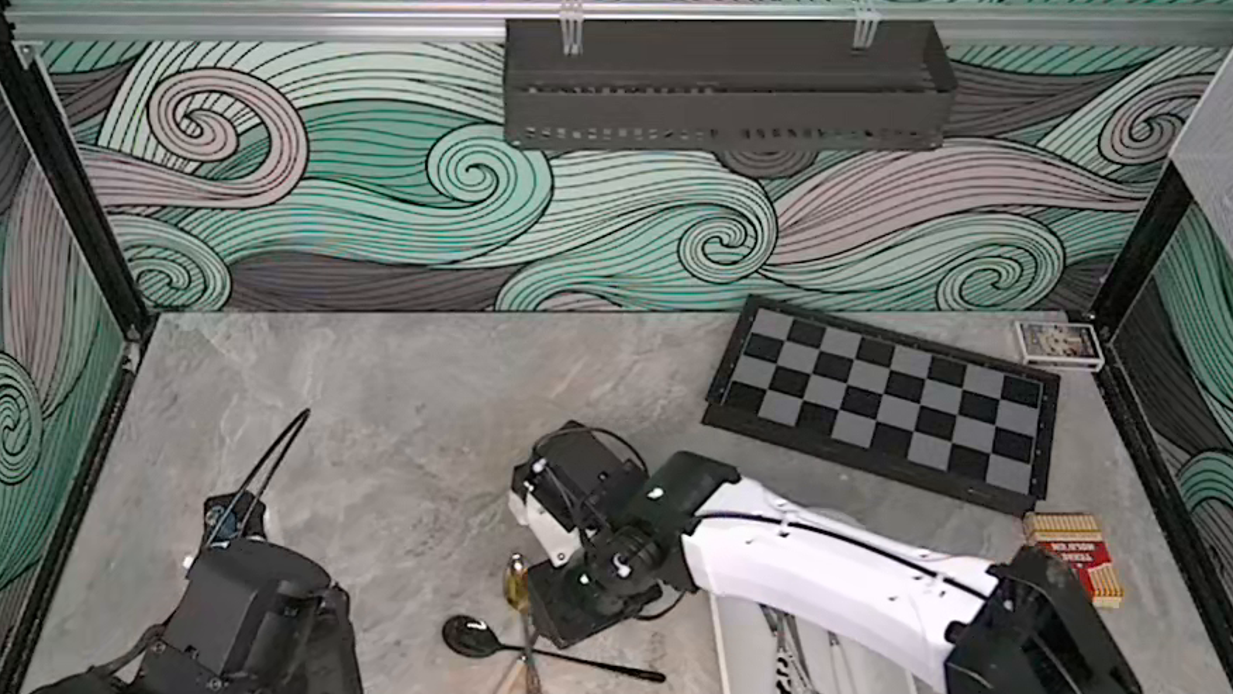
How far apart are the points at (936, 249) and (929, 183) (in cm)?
10.7
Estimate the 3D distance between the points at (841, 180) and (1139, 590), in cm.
52.1
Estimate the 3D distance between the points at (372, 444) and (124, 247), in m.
0.39
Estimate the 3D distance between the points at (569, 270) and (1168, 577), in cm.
71.1
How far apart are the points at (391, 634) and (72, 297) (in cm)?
55.2
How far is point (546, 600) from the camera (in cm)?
79.0
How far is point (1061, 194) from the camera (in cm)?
116.3
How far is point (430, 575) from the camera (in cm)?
101.2
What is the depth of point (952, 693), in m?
0.50
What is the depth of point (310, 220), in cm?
117.8
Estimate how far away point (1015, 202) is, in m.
1.17
